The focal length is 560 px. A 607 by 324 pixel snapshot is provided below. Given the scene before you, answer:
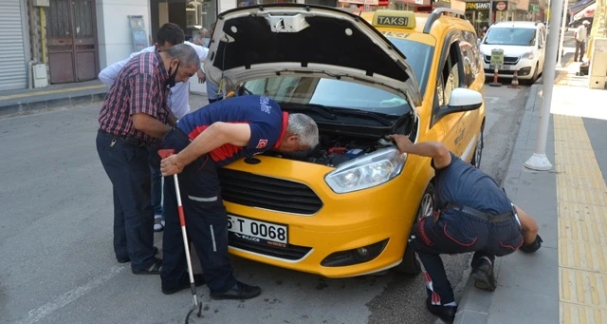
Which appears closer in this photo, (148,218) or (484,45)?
(148,218)

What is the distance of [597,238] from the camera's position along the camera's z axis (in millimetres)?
4570

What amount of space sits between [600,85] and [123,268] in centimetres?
1382

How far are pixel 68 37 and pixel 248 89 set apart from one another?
34.1ft

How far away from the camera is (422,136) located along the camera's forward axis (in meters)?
3.92

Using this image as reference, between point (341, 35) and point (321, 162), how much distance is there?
2.75 feet

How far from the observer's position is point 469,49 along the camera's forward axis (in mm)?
5949

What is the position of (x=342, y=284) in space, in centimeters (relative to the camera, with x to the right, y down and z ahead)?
(28, 87, 400)

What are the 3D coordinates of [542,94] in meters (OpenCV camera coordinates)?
(2.78, -0.78, 6.52)

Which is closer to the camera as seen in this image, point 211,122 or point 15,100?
point 211,122

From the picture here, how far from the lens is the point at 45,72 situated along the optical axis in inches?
502

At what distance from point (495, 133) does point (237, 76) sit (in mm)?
6525

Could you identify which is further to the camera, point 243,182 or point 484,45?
point 484,45

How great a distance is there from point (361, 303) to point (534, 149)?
15.3 ft

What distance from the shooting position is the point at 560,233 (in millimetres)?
4668

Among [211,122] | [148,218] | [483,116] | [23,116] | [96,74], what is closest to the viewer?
[211,122]

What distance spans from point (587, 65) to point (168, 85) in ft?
56.2

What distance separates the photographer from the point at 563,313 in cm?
341

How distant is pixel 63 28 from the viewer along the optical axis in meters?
13.3

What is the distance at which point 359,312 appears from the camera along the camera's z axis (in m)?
3.64

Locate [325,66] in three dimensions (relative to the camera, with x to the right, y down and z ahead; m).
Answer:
(0.16, -0.68, 3.98)

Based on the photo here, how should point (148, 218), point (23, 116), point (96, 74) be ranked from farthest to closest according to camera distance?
point (96, 74)
point (23, 116)
point (148, 218)

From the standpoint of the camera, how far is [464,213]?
133 inches
